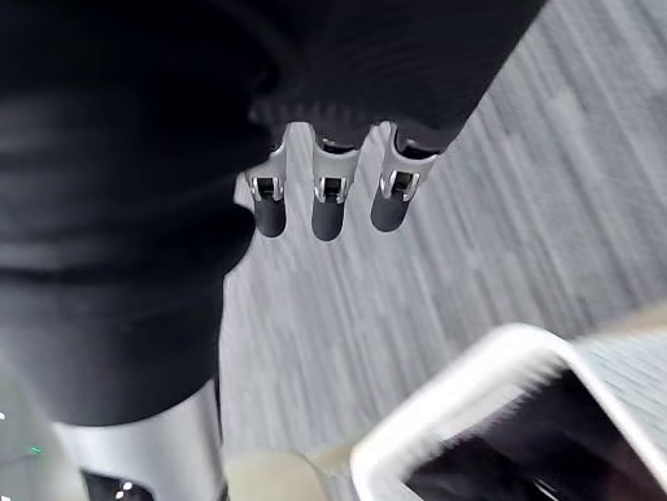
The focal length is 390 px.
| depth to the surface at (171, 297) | 59 millimeters |
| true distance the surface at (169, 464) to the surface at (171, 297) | 37 millimeters |
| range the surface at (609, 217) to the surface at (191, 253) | 758 millimeters |
